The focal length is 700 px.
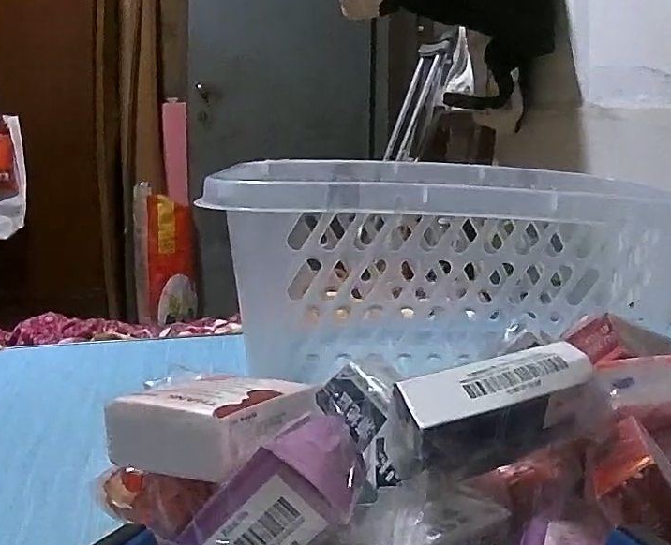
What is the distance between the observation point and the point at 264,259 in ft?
1.181

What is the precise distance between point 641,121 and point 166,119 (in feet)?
6.627

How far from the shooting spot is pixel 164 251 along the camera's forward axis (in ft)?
8.654

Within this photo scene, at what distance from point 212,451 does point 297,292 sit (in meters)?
0.149

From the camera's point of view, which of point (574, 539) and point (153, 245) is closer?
point (574, 539)

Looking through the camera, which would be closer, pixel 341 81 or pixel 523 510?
pixel 523 510

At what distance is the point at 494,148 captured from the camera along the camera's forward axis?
1759 millimetres

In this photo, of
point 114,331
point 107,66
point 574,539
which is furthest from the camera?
point 107,66

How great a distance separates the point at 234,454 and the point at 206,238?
2630 millimetres

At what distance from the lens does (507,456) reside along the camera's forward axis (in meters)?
0.236

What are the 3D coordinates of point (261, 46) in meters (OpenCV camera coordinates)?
(-0.301, -0.920, 2.721)

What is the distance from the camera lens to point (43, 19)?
86.64 inches

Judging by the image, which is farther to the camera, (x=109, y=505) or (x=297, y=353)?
(x=297, y=353)

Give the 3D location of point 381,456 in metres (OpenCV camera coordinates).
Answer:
(0.016, 0.065, 0.241)

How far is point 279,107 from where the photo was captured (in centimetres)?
279.9

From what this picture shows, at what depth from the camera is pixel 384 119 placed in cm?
289.6

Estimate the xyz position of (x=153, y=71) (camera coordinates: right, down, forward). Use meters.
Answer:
(-0.734, -0.823, 2.684)

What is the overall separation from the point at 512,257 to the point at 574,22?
47.96 inches

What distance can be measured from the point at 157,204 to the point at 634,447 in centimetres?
255.1

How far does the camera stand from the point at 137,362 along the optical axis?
0.459 metres

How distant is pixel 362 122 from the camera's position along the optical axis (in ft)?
9.529

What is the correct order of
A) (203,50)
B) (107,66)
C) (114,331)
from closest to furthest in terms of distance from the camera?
(114,331) < (107,66) < (203,50)

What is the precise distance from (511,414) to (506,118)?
1448 millimetres
